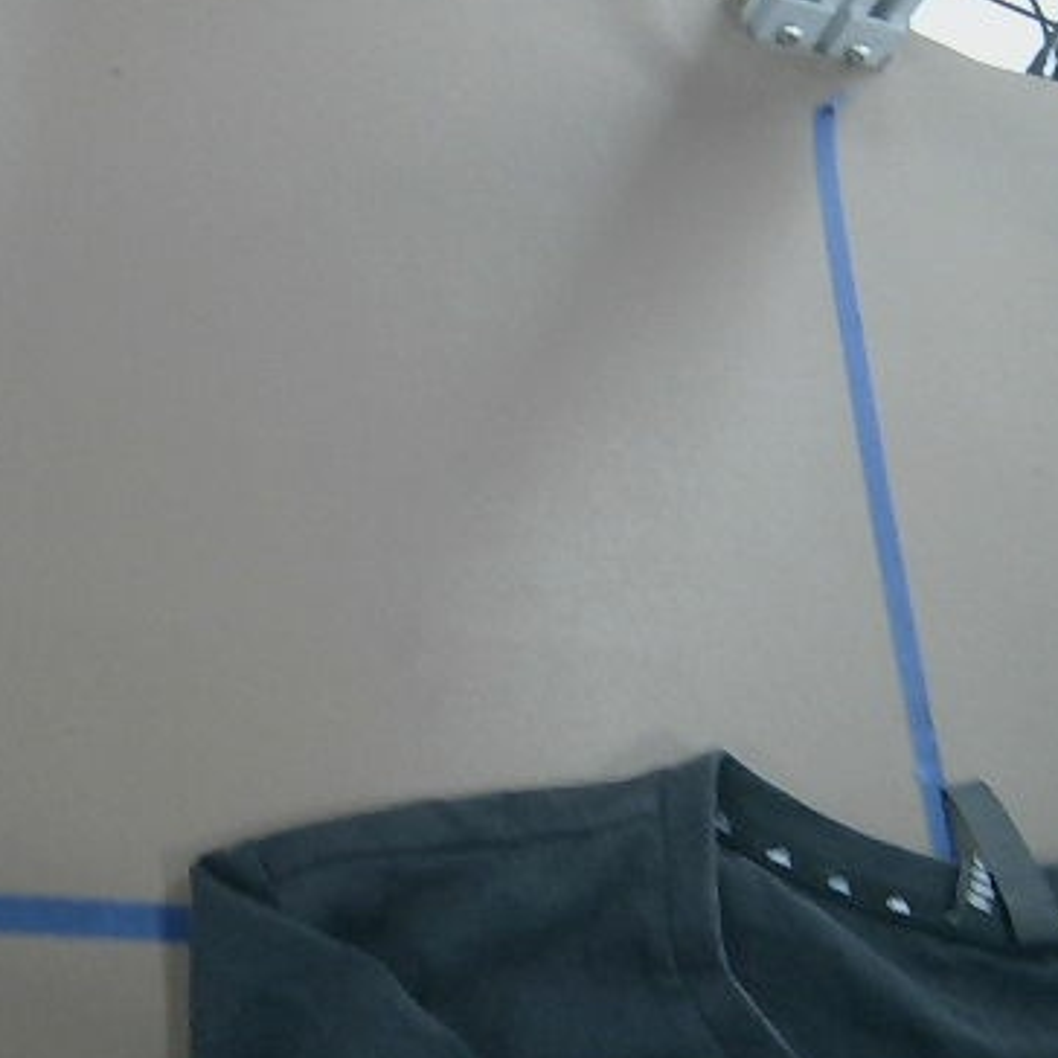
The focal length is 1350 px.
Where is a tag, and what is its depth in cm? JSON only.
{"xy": [998, 870], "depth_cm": 43.1}
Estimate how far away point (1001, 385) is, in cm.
52.6
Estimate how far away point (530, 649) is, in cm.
41.8
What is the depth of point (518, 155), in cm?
49.8
